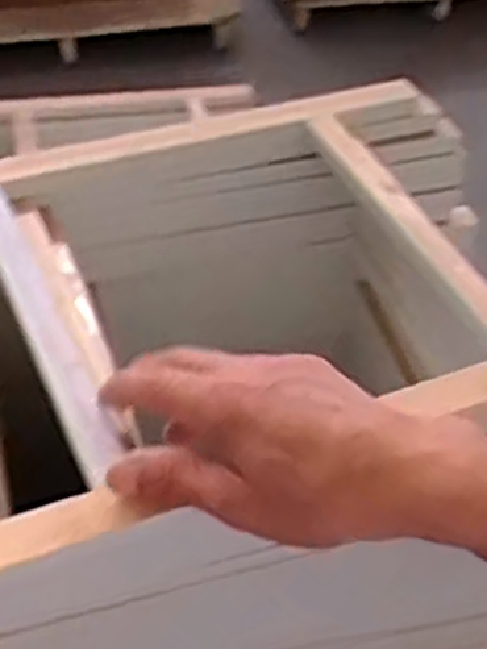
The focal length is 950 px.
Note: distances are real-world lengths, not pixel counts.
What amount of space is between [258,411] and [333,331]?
393mm

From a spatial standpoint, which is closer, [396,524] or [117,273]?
[396,524]

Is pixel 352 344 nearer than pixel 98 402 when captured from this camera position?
No

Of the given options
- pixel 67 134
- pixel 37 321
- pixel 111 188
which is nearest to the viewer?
pixel 37 321

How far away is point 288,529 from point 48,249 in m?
0.257

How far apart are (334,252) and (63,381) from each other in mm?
308

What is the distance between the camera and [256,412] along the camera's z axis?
37.9 centimetres

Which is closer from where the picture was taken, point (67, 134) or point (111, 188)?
point (111, 188)

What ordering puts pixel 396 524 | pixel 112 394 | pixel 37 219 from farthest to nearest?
pixel 37 219 → pixel 112 394 → pixel 396 524

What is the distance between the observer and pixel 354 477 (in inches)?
14.57

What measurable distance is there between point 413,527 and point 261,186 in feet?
1.155

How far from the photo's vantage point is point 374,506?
1.215 feet

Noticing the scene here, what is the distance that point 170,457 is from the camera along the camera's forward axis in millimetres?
394

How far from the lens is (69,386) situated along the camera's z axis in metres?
0.462

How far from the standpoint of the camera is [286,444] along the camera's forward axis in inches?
14.82

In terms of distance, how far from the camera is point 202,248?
710 mm

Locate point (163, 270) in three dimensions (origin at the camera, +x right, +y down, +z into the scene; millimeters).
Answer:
(-60, -40, 719)

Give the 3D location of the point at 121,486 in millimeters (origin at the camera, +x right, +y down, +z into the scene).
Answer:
(-52, 68, 399)

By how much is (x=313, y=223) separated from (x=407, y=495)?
1.162 feet

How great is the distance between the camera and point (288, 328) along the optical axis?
2.517 feet

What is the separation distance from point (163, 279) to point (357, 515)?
382 mm

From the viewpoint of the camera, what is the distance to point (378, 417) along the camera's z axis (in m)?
0.394

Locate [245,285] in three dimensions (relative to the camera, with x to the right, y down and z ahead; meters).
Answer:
(0.002, -0.030, 0.733)
